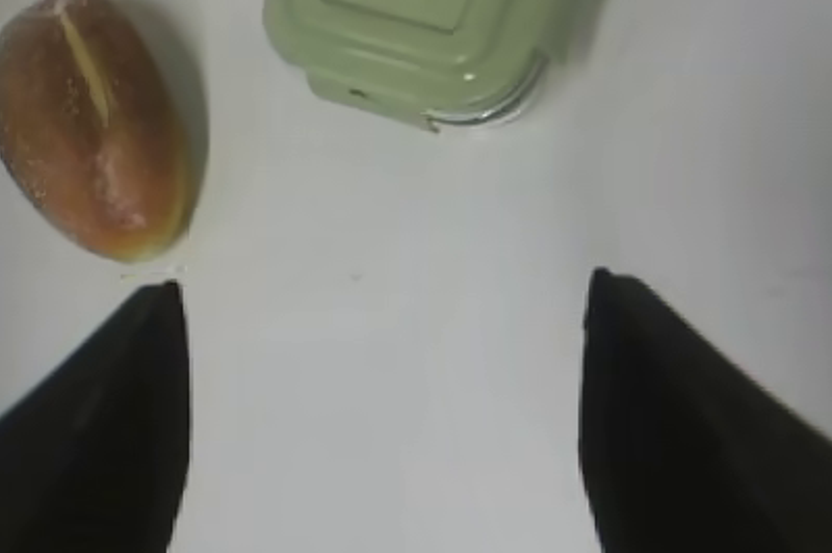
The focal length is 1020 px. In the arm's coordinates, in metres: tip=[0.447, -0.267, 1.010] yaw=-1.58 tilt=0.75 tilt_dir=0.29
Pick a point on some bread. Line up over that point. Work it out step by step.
Bread: at (84, 121)
Going straight down, the gripper lands at: (557, 398)
Error right in the picture ≈ -0.160 m
Error up in the picture ≈ 0.099 m
Picture right, in the arm's axes = (cos(yaw), sin(yaw)) = (cos(-1.58), sin(-1.58)) = (-0.009, -1.000)
Picture up, in the arm's axes = (-sin(yaw), cos(yaw)) = (1.000, -0.009)
Move = error right × picture right + error up × picture up = -0.160 × (-0.009, -1.000) + 0.099 × (1.000, -0.009) = (0.100, 0.159) m
Target = tip + move = (0.447, -0.267) + (0.100, 0.159) = (0.547, -0.108) m
Length of the move = √(0.100² + 0.159²) = 0.188 m
Lined up to begin with (within 0.02 m)? 0.188 ≥ 0.02, so no
